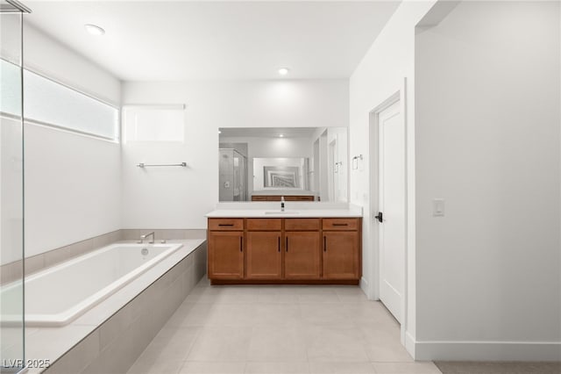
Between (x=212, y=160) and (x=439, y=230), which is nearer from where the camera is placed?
(x=439, y=230)

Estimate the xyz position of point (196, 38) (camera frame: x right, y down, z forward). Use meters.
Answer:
(-0.77, -1.36, 2.88)

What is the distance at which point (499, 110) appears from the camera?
207 centimetres

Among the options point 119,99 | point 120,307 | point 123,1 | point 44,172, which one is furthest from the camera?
point 119,99

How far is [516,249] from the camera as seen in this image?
81.4 inches

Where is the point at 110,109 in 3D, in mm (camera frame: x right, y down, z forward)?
(-2110, -965, 3906)

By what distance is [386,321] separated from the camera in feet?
8.81

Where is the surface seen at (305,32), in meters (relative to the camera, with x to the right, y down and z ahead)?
(0.22, -1.36, 2.79)

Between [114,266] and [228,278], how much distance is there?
1.30 metres

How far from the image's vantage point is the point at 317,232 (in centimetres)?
352

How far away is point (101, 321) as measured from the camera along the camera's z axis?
1722 millimetres

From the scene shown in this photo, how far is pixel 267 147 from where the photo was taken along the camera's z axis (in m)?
4.18

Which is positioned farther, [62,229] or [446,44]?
[62,229]

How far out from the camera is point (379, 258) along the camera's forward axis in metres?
3.15

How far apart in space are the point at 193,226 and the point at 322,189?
1758 mm

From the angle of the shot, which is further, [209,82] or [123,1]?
[209,82]

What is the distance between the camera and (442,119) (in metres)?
2.07

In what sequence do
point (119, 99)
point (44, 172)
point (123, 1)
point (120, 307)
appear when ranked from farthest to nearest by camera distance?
point (119, 99)
point (44, 172)
point (123, 1)
point (120, 307)

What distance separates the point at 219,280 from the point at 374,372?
209 cm

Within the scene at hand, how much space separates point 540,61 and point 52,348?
326 centimetres

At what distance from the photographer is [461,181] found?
6.81ft

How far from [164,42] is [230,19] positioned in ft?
2.60

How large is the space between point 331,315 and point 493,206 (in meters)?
1.57
